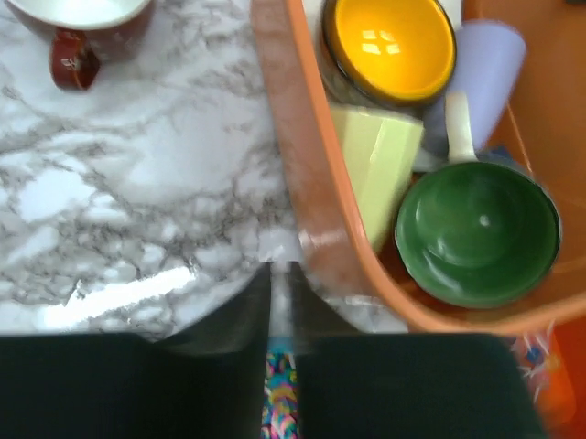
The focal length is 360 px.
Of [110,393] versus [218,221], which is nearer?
[110,393]

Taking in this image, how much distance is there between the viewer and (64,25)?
24.4 cm

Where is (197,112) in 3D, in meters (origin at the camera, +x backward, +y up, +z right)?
(-0.342, 0.107, -0.094)

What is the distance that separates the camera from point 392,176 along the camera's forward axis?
0.824ft

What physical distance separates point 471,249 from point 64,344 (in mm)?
263

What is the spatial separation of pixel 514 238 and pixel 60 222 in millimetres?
347

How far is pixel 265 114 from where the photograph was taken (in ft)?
1.182

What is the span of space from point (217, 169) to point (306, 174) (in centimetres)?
12.4

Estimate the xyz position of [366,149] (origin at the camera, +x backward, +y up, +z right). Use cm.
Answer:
(-24.6, 5.1, 4.9)

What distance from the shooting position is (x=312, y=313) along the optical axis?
0.090 m

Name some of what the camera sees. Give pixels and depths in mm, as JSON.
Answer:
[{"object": "pale cup", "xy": [381, 170], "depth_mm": 248}]

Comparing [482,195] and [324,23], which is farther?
[324,23]

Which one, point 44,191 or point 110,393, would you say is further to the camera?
point 44,191

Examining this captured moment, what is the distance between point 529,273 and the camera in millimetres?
227

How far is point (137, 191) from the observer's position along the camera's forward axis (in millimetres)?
315

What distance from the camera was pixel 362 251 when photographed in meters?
0.180

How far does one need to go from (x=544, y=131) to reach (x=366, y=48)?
184 millimetres

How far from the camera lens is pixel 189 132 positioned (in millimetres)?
337
